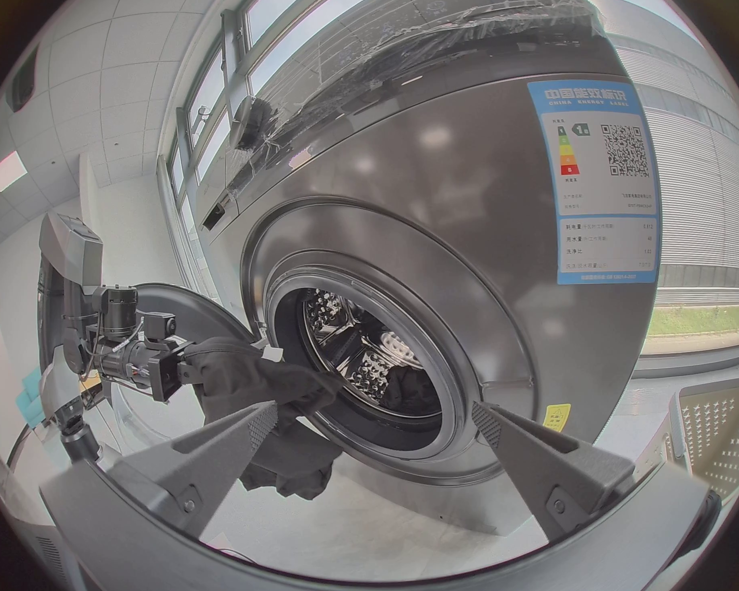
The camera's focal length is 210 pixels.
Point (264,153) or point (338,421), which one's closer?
point (264,153)

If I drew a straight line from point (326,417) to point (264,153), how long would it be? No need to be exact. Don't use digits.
four hundred twenty-four millimetres

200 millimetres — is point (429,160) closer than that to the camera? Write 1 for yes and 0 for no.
1

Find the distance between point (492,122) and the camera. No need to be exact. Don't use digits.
seventy-nine millimetres

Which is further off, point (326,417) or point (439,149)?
point (326,417)

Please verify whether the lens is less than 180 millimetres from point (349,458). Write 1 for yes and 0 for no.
0

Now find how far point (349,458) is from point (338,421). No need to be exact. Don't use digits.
one hundred thirty-two millimetres

